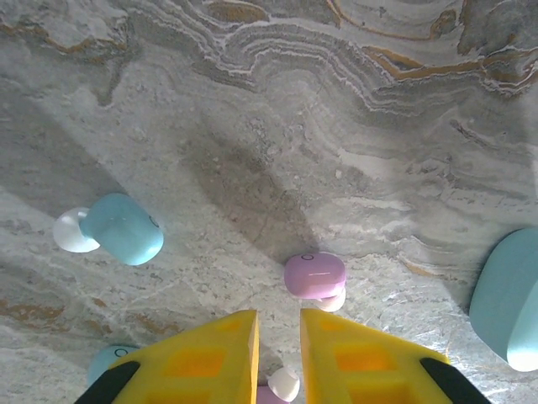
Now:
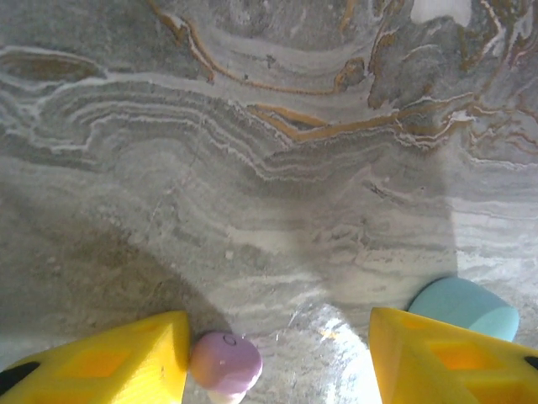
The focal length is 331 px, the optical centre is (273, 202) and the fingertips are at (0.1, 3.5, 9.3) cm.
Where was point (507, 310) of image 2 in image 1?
out of view
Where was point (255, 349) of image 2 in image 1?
[346, 267]
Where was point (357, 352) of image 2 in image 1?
[438, 293]
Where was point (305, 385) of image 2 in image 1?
[389, 317]
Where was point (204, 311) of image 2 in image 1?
[315, 224]
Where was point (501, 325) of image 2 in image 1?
out of view
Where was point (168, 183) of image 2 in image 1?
[300, 106]
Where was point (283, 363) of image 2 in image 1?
[372, 289]
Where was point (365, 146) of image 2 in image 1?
[453, 88]
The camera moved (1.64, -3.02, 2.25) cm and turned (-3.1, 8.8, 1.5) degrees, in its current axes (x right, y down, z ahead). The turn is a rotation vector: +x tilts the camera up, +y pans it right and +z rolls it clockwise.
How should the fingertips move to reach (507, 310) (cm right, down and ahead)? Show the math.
In image 1: out of view, so can't triangulate
Depth by eye ≈ 11.7 cm
Right of the camera ≈ 8.4 cm
Down from the camera ≈ 3.9 cm
Offset = (right, down, depth) − fingertips = (8.4, 3.9, 11.7) − (0.1, 3.5, 9.3) = (8.3, 0.4, 2.4) cm
Between the fingers? no
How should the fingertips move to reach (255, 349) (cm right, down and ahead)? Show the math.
In image 1: (346, 267)
Lens distortion: small
With the camera's turn undone = (346, 267) rotated by (3.1, -8.8, -1.5) degrees = (295, 246)
Shift in y = 246 − 349 = -103 px
Pixels from centre = 246 − 202 = 44 px
Depth = (focal length × move down − pixels from centre × move ahead) / shift = (331 × (-3.02) − 44 × 2.25) / (-103) = (-999.62 − 99) / (-103) = -1098.62 / (-103) = 10.7 cm
Right of the camera = (x − centre x) × depth / focal length = (255 − 273) × 10.7 / 331 = -0.6 cm
Down from the camera = (y − centre y) × depth / focal length = (349 − 202) × 10.7 / 331 = 4.8 cm
Offset = (right, down, depth) − fingertips = (-0.6, 4.8, 10.7) − (0.1, 3.5, 9.3) = (-0.7, 1.3, 1.4) cm
Between the fingers? maybe
